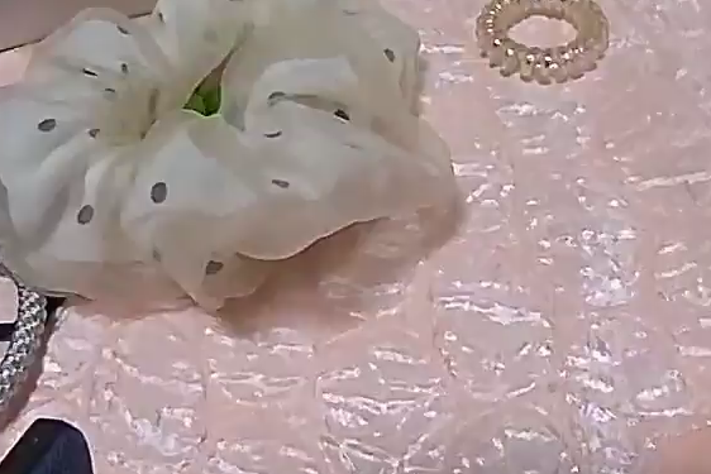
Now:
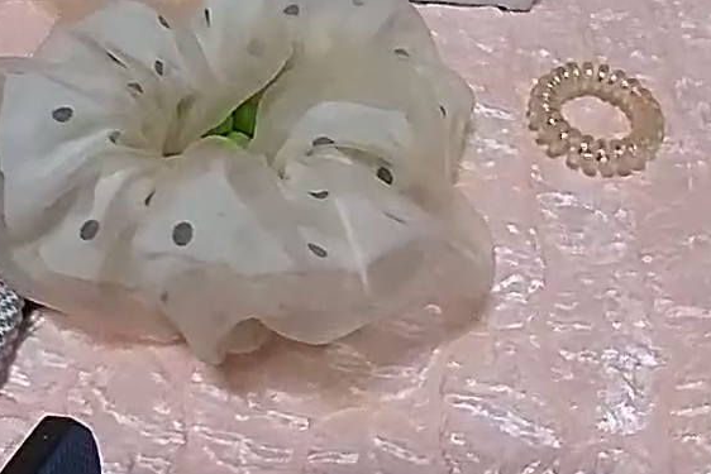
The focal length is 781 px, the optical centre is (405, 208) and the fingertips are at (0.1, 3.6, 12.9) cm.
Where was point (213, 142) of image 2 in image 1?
[177, 114]
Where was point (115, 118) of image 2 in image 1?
[94, 118]
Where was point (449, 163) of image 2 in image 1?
[407, 98]
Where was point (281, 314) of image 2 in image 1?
[253, 238]
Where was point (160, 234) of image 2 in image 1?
[141, 199]
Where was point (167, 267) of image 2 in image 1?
[152, 227]
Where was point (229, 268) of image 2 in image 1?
[202, 213]
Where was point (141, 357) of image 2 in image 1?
[156, 324]
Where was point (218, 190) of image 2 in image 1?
[184, 150]
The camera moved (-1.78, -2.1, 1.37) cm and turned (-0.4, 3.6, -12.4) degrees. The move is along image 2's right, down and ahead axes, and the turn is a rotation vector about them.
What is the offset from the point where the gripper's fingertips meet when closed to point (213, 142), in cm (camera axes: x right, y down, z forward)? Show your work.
Same point in image 1: (177, 114)
Lens distortion: small
Corrected for the turn = (177, 114) rotated by (0.4, -3.6, 12.4) degrees = (150, 53)
Shift in y = 53 - 142 = -89 px
Pixels from centre = 53 - 208 = -155 px
Depth = (focal length * move down - pixels from centre * move ahead) / shift = (781 * (-2.1) - (-155) * 1.37) / (-89) = (-1640.1 - (-212.35)) / (-89) = -1427.75 / (-89) = 16.0 cm
Right of the camera = (x - centre x) * depth / focal length = (213 - 405) * 16.0 / 781 = -3.9 cm
Down from the camera = (y - centre y) * depth / focal length = (142 - 208) * 16.0 / 781 = -1.4 cm
Offset = (right, down, depth) - fingertips = (-3.9, -1.4, 16.0) - (0.1, 3.6, 12.9) = (-4.0, -5.0, 3.1) cm
Between the fingers? no
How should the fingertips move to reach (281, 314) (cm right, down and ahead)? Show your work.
Same point in image 1: (253, 238)
Lens distortion: small
Corrected for the turn = (253, 238) rotated by (0.4, -3.6, 12.4) degrees = (199, 194)
Shift in y = 194 - 314 = -120 px
Pixels from centre = 194 - 208 = -14 px
Depth = (focal length * move down - pixels from centre * move ahead) / shift = (781 * (-2.1) - (-14) * 1.37) / (-120) = (-1640.1 - (-19.18)) / (-120) = -1620.92 / (-120) = 13.5 cm
Right of the camera = (x - centre x) * depth / focal length = (281 - 405) * 13.5 / 781 = -2.1 cm
Down from the camera = (y - centre y) * depth / focal length = (314 - 208) * 13.5 / 781 = 1.8 cm
Offset = (right, down, depth) - fingertips = (-2.1, 1.8, 13.5) - (0.1, 3.6, 12.9) = (-2.2, -1.8, 0.6) cm
Between the fingers? maybe
